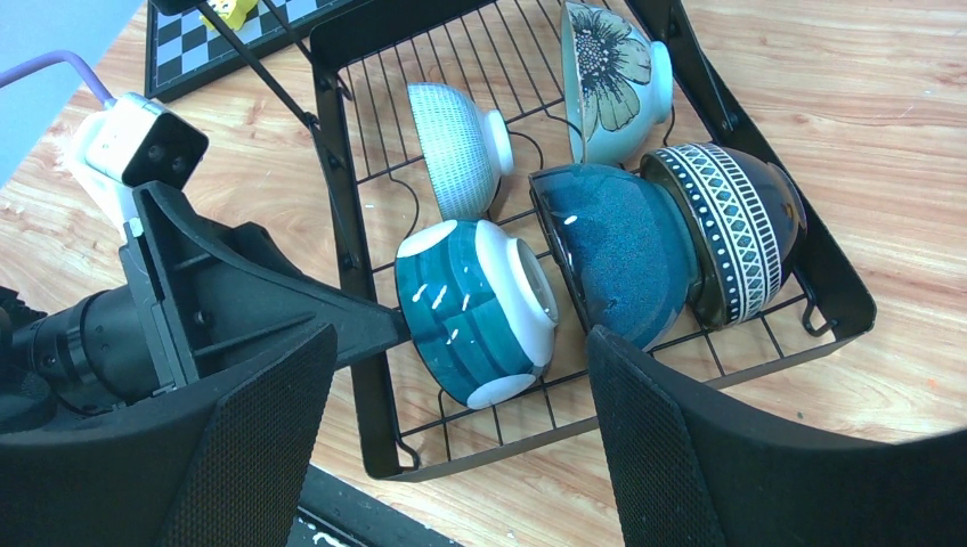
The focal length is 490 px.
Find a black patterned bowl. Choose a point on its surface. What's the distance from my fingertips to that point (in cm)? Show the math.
Where the fingertips would meet: at (459, 335), depth ≈ 14.9 cm
Black patterned bowl: at (733, 190), depth ≈ 23.8 cm
Forward = object depth - fingertip depth = 23.8 - 14.9 = 8.9 cm
Right of the fingertips ≈ 13.0 cm
Down from the fingertips ≈ -5.9 cm
Straight-line distance = sqrt(forward^2 + right^2 + down^2) = sqrt(8.9^2 + 13.0^2 + (-5.9)^2) = 16.8 cm
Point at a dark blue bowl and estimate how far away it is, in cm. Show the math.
Position in the image: (612, 221)
Edges: (593, 165), (655, 342)
Apparent size = sqrt((655 - 593)^2 + (342 - 165)^2) = 188 px
Actual size ≈ 10.1 cm
Distance = focal length * actual size / apparent size = 490 * 10.1 / 188 = 26.3 cm
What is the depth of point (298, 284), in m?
0.21
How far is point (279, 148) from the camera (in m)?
0.50
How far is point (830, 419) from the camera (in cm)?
28.9
